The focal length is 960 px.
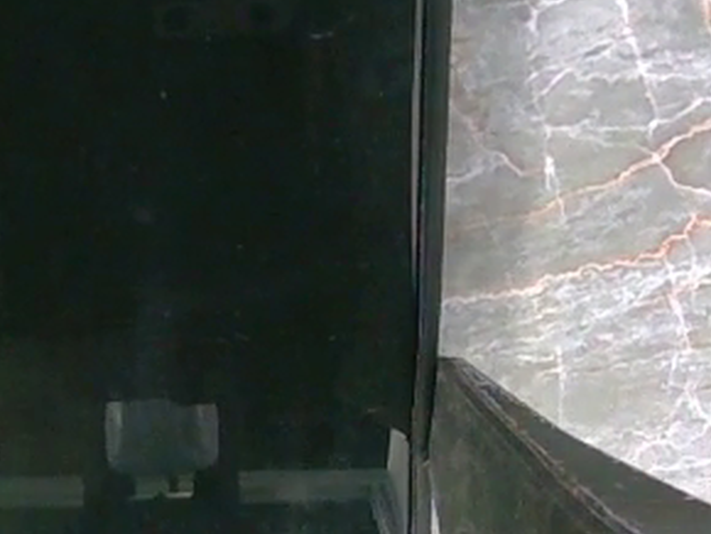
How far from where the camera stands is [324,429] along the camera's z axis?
0.152 metres

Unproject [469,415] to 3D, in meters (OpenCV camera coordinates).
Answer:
(0.014, 0.019, 0.127)

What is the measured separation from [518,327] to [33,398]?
3.08 inches

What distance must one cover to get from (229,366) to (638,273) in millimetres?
68

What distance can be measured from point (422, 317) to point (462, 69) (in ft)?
0.122

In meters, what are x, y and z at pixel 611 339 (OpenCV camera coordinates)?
(0.041, 0.012, 0.167)

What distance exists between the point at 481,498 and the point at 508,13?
6.7 cm

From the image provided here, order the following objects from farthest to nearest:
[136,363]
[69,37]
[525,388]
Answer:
[525,388], [136,363], [69,37]

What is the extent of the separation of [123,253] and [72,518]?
0.047 m

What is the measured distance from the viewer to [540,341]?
16.4 centimetres

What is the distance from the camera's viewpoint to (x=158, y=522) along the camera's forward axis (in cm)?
15.2

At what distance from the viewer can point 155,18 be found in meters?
0.121

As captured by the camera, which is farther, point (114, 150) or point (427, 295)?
point (427, 295)

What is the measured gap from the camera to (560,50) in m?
0.143

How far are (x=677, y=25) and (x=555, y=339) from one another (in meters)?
0.052

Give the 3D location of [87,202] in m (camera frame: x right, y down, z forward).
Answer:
(-0.037, -0.009, 0.129)

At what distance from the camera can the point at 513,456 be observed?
0.110 meters

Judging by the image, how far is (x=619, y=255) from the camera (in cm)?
16.0

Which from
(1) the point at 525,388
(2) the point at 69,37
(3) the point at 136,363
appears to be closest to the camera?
(2) the point at 69,37

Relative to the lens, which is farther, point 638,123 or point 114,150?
point 638,123

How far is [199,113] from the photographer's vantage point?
127 millimetres

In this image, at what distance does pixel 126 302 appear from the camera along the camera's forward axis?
136 millimetres
